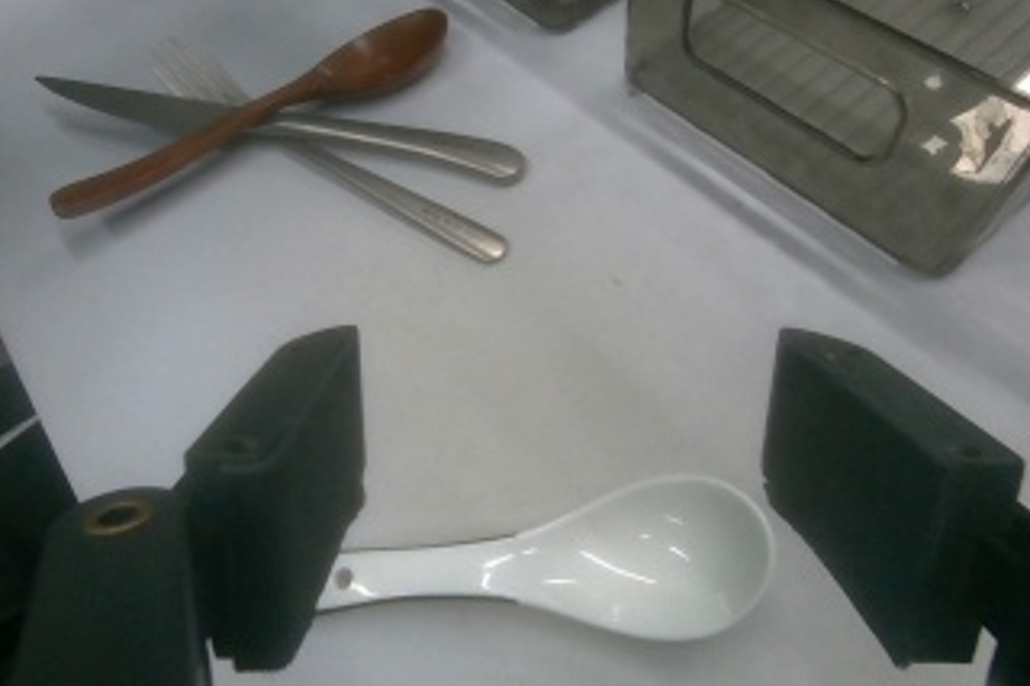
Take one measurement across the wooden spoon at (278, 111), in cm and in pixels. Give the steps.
Actual size ≈ 17.7 cm
Endpoints: (68, 217), (445, 28)
Apparent size = sqrt((445 - 68)^2 + (217 - 28)^2) = 422 px
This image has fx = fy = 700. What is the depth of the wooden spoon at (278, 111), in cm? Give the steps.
Depth = focal length * actual size / apparent size = 700 * 17.7 / 422 = 29.4 cm
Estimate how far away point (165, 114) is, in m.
0.307
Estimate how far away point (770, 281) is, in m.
0.242
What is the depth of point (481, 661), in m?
0.192
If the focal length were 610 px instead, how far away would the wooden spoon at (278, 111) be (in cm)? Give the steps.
Depth = focal length * actual size / apparent size = 610 * 17.7 / 422 = 25.6 cm
